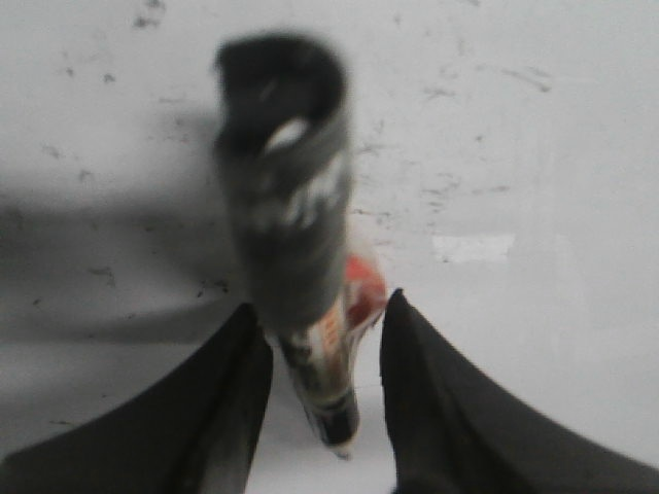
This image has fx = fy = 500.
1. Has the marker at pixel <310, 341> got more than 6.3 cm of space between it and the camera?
yes
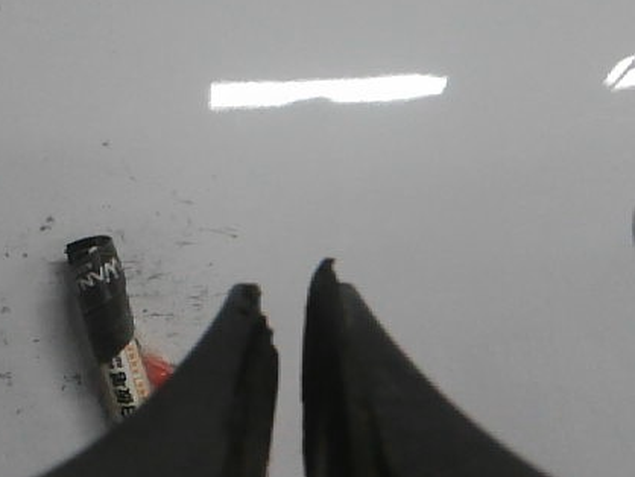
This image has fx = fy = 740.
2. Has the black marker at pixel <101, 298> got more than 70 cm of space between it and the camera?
no
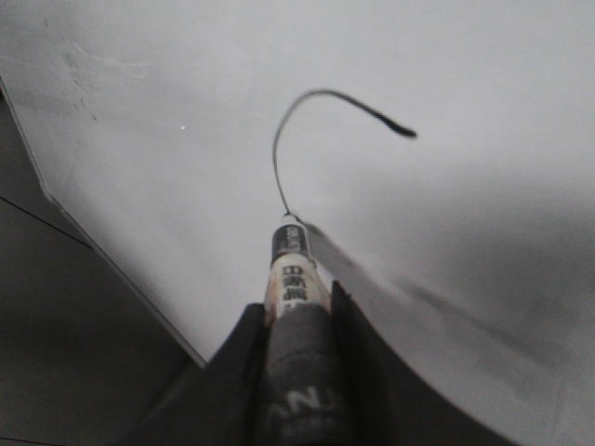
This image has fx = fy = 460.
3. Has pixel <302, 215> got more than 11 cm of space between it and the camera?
yes
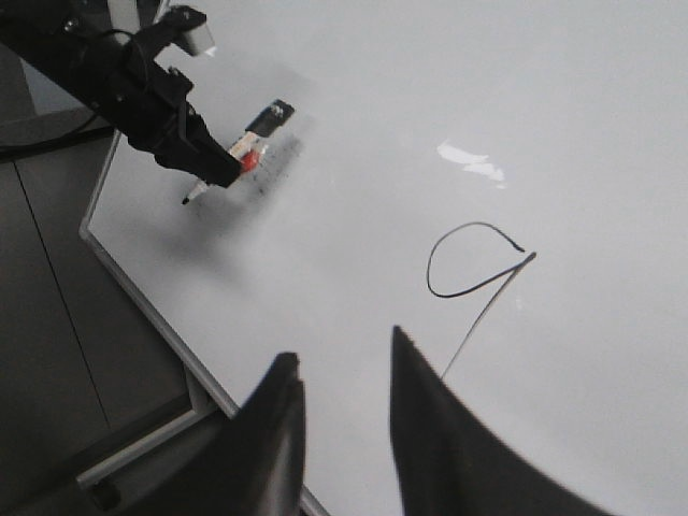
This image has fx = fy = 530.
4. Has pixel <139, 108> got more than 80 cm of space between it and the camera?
no
